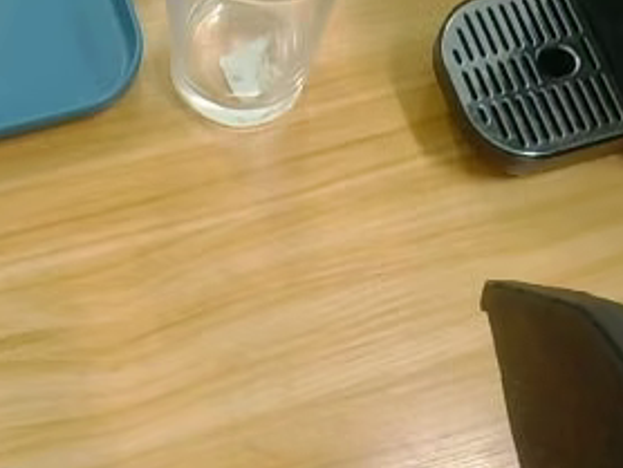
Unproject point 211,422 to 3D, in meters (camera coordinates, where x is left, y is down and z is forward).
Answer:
(0.041, 0.077, 0.266)

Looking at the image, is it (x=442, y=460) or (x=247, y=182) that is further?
(x=247, y=182)

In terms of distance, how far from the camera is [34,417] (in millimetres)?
252

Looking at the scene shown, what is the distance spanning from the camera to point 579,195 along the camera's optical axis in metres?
0.345

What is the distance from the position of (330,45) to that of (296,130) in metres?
0.050

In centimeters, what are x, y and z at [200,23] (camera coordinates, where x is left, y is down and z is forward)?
(4.3, -7.8, 26.9)

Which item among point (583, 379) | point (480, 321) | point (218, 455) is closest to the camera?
point (583, 379)

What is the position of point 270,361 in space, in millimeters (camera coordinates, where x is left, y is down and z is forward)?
(17, 54, 282)

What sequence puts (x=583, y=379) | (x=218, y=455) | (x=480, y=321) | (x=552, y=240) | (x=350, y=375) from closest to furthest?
(x=583, y=379), (x=218, y=455), (x=350, y=375), (x=480, y=321), (x=552, y=240)

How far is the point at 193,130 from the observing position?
0.319 metres

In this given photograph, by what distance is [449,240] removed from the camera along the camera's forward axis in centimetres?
32.2

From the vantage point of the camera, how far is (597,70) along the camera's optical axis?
13.41 inches

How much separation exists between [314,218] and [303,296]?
0.038 metres

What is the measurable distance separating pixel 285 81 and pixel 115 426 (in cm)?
16.4

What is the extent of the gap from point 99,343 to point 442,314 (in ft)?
0.499

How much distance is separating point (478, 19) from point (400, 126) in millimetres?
56

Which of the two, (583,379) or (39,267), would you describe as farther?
(39,267)

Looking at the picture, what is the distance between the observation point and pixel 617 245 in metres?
0.339

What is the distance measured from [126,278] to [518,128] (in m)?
0.183

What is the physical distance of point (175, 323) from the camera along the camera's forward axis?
0.920 feet

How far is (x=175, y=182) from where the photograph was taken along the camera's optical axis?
307 mm

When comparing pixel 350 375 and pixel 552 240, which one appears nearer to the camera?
pixel 350 375

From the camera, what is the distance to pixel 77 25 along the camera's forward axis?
1.068 feet
